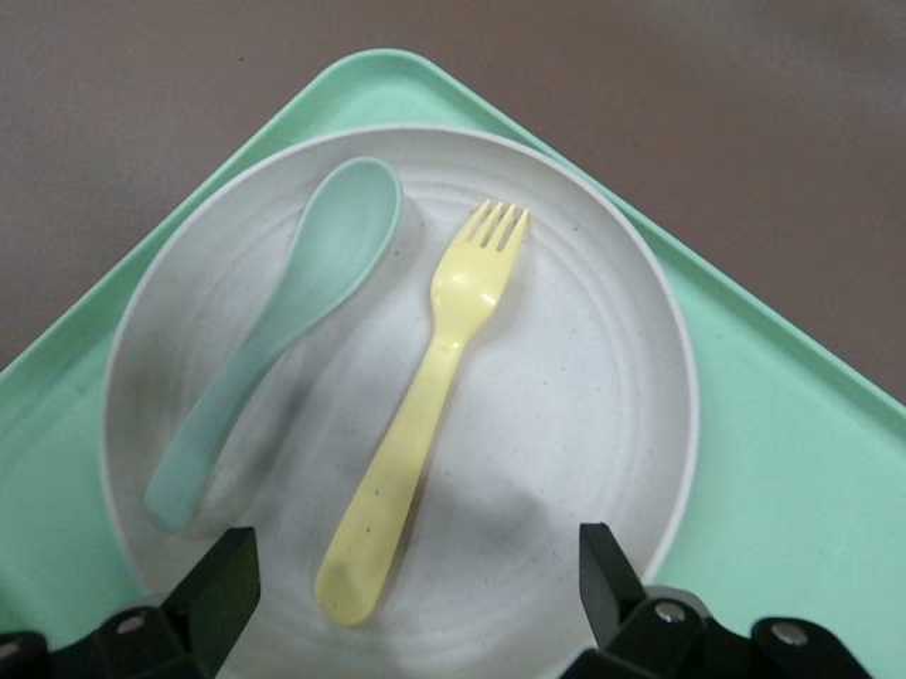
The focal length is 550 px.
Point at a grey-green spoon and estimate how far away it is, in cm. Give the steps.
Position in the image: (276, 341)
Opposite edges: (170, 529), (383, 164)
Apparent size = √((383 - 170)² + (529 - 164)²) = 423 px
Actual size ≈ 14.5 cm
Distance from the camera = focal length × actual size / apparent size = 550 × 14.5 / 423 = 18.9 cm
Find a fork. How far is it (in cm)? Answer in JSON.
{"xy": [426, 410], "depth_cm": 19.1}
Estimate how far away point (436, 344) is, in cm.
19.6
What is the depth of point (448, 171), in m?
0.210
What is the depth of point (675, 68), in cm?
23.7
